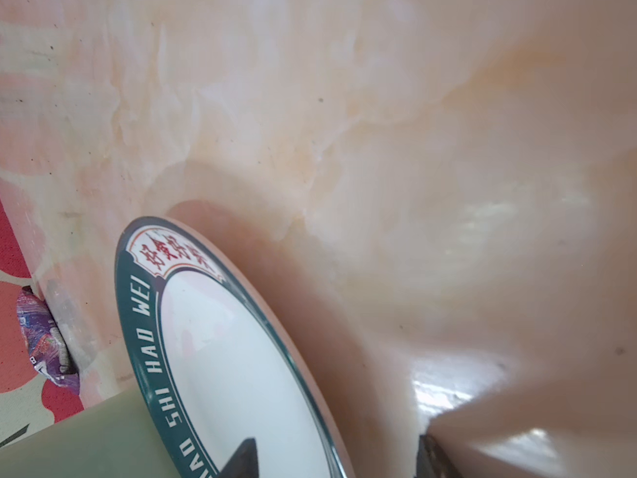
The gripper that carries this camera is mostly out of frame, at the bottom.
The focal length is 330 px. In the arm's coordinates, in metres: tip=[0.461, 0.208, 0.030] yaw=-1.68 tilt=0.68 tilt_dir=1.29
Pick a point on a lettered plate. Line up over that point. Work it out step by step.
Lettered plate: pixel (219, 368)
Where the gripper would land: (335, 458)
Gap right in the image ≈ -0.083 m
Gap up in the image ≈ -0.016 m (as if seen from straight overhead; perspective puts the point's pixel above the landing spot)
Image right, in the arm's axes = (cos(yaw), sin(yaw)) = (cos(-1.68), sin(-1.68)) = (-0.109, -0.994)
Image up, in the arm's axes = (-sin(yaw), cos(yaw)) = (0.994, -0.109)
Move = gap right * image right + gap up * image up = -0.083 * (-0.109, -0.994) + (-0.016) * (0.994, -0.109) = (-0.007, 0.084) m
Target = tip + move = (0.461, 0.208) + (-0.007, 0.084) = (0.454, 0.292) m
Length of the move = sqrt((-0.007)^2 + 0.084^2) = 0.084 m
Lined up already (within 0.02 m)? 0.084 >= 0.02, so no
